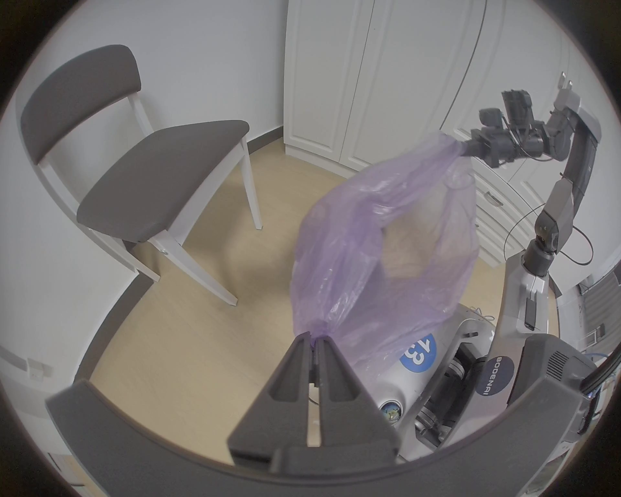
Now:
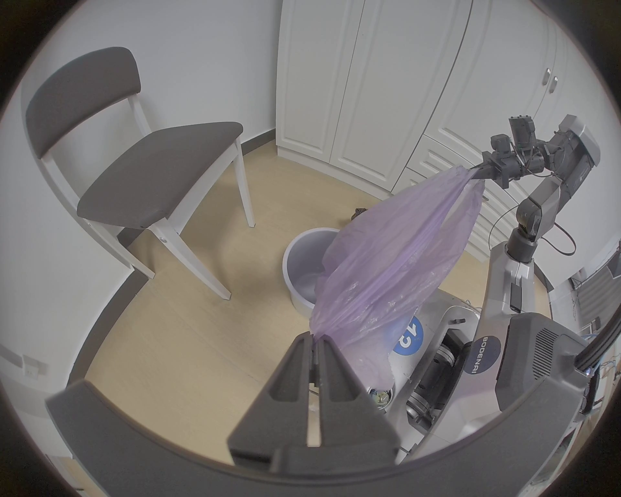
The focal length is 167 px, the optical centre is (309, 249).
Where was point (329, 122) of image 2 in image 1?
[340, 119]
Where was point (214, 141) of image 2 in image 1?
[217, 142]
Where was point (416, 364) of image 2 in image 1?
[427, 381]
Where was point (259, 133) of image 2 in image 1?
[266, 131]
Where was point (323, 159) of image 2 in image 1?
[333, 158]
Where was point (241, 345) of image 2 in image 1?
[248, 353]
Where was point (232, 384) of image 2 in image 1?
[238, 391]
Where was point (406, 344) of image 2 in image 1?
[418, 360]
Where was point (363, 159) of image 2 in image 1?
[375, 159]
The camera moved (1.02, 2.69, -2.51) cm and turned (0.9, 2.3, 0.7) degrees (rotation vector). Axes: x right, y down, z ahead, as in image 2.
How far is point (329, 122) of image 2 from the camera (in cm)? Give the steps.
In image 1: (340, 119)
Lens distortion: too large to triangulate
Estimated depth ≈ 73.8 cm
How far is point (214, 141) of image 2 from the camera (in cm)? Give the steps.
In image 1: (217, 142)
Lens distortion: too large to triangulate
Estimated depth ≈ 29.2 cm
